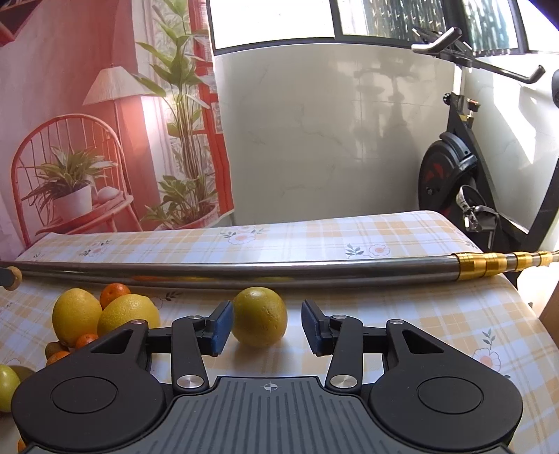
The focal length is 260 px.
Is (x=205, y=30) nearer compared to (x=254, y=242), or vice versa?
(x=254, y=242)

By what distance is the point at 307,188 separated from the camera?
4.346ft

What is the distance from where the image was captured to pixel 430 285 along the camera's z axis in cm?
22.9

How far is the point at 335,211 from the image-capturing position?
4.492 feet

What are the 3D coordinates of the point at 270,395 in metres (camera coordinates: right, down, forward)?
(0.001, 0.035, 0.054)

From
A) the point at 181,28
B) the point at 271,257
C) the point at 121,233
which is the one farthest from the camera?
the point at 181,28

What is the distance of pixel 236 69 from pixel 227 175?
551 mm

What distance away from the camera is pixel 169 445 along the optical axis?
0.037 meters

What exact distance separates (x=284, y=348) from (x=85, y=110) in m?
0.871

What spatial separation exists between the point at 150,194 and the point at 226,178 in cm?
39.7

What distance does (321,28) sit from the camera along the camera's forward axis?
99.5cm

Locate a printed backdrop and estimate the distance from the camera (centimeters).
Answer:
[87,139], 63.1 centimeters

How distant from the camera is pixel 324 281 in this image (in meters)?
0.241

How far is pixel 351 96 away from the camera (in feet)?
3.527

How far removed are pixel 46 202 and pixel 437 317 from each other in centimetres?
92.9

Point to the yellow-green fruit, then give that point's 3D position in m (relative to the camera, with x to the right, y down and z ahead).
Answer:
[260,316], at (-0.006, 0.051, 0.182)

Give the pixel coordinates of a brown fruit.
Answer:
[54, 349]

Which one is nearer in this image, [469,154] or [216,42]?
[469,154]

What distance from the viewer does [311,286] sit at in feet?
0.806

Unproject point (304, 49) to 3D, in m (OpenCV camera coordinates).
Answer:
(0.175, -0.939, 0.981)
